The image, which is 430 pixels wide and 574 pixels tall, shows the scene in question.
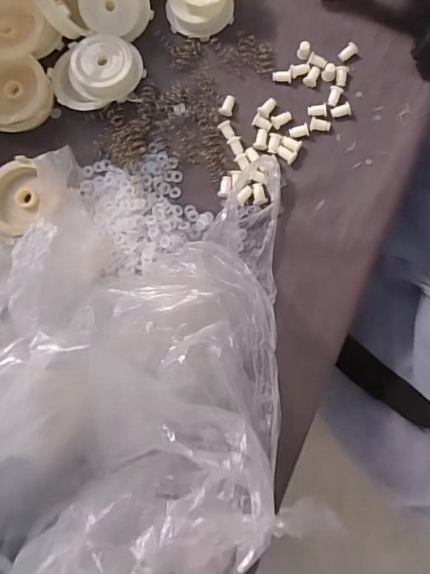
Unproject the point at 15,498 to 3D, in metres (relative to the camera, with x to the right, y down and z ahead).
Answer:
(-0.118, 0.115, 0.338)

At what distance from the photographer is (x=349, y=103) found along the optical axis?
335mm

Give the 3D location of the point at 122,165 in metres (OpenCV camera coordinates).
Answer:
(-0.072, -0.104, 0.354)

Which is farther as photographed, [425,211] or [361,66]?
[425,211]

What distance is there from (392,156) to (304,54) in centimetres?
11.3

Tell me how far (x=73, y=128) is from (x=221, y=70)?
0.133 meters

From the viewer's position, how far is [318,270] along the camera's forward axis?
0.341 meters

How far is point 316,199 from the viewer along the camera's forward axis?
341mm

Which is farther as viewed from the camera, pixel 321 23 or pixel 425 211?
pixel 425 211

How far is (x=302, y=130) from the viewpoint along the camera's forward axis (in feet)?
1.102

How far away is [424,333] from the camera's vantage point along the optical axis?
406 millimetres

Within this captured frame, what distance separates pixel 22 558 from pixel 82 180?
8.99 inches

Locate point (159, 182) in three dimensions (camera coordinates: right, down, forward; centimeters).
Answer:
(-4.3, -9.1, 35.4)

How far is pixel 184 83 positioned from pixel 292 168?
11.7 cm

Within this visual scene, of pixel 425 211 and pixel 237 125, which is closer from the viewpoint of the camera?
pixel 237 125

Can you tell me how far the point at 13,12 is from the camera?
1.102 ft

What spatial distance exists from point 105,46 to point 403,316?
0.374m

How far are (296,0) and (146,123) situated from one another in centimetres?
17.5

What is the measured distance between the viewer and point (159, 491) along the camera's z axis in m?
0.273

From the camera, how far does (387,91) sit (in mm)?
332

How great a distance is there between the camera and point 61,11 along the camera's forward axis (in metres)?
0.318
